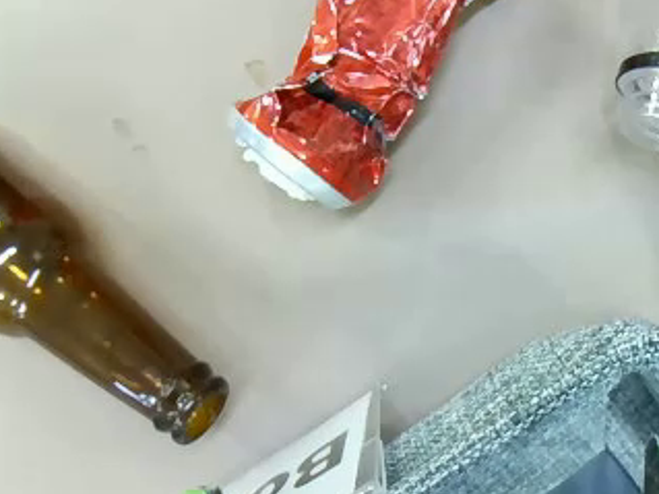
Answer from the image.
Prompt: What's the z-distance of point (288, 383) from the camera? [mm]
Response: 256

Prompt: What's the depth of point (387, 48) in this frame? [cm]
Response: 22.5

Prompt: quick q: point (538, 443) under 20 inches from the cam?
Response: Yes

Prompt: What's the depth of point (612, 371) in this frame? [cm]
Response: 16.3

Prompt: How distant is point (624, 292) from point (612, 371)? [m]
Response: 0.078

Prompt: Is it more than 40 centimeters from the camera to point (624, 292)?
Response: No

